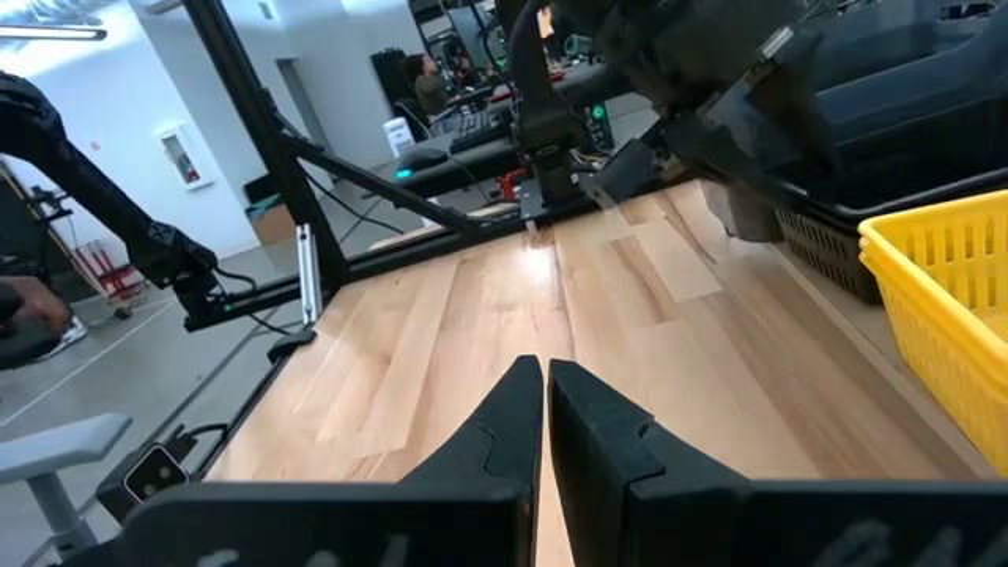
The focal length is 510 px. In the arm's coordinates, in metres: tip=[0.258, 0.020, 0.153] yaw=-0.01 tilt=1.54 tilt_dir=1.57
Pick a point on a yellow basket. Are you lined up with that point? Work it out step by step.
Yellow basket: pixel (933, 246)
Spot straight below the gripper: below the image
Gap right in the image ≈ 0.172 m
Gap up in the image ≈ 0.126 m
Image right, in the arm's axes = (cos(yaw), sin(yaw)) = (cos(-0.01), sin(-0.01)) = (1.000, -0.010)
Image up, in the arm's axes = (-sin(yaw), cos(yaw)) = (0.010, 1.000)
Move = gap right * image right + gap up * image up = 0.172 * (1.000, -0.010) + 0.126 * (0.010, 1.000) = (0.173, 0.124) m
Goal = tip + move = (0.258, 0.020) + (0.173, 0.124) = (0.431, 0.144) m
Length of the move = sqrt(0.173^2 + 0.124^2) = 0.213 m
Lined up (within 0.02 m)? 0.213 >= 0.02, so no
